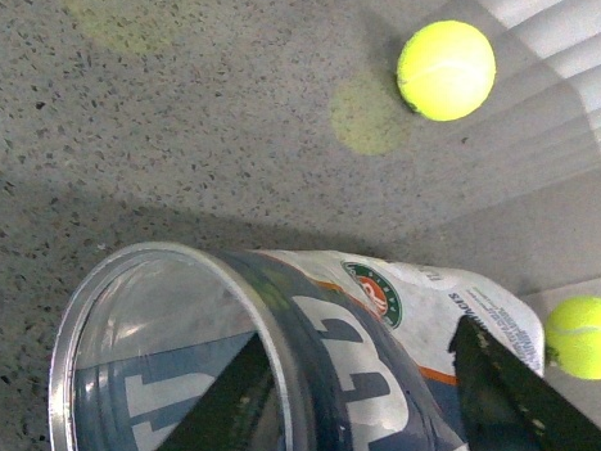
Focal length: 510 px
Please compare the spot at pixel (569, 434) and the spot at pixel (32, 269) and say which is nearer to the camera.
Answer:
Pretty sure it's the spot at pixel (569, 434).
From the camera's point of view, is the spot at pixel (153, 362) more than 0.3 m away? Return a boolean.
Answer:
false
Which is farther from the spot the photo was taken from, the spot at pixel (477, 189) or the spot at pixel (7, 285)?
Answer:
The spot at pixel (477, 189) is deeper.
Estimate the camera's range to the spot at pixel (339, 149).
Answer:
It's roughly 0.29 m from the lens.
Would you say the spot at pixel (532, 262) sits under 0.3 m away from the camera? Return a boolean.
Answer:
false
How much distance lies between the spot at pixel (569, 434) and the spot at pixel (477, 189), point to point?
Answer:
0.38 m or so.
